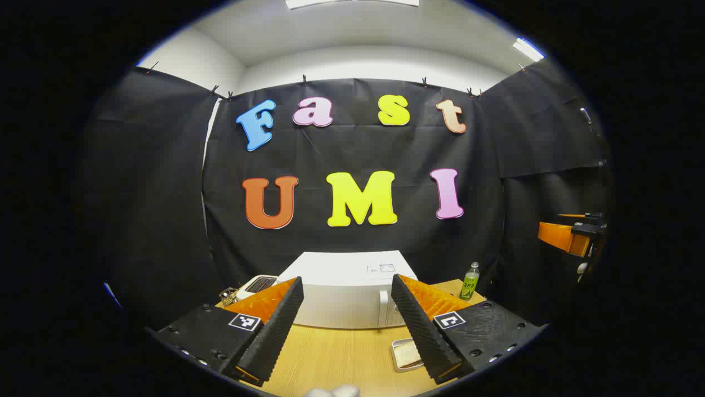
Answer this for the image: the green bottle at (470, 282) closer to the camera than the white microwave at (341, 288)? Write 1 for yes and 0 for no. Answer: 0
Checking: how far is pixel (214, 287) from the green bottle at (470, 282) (centimetres)? A rough figure will do. Don't use digits. Answer: One hundred twenty-six centimetres
Is pixel (414, 152) more distant from the camera than 200 centimetres? Write 1 for yes and 0 for no. Answer: 0
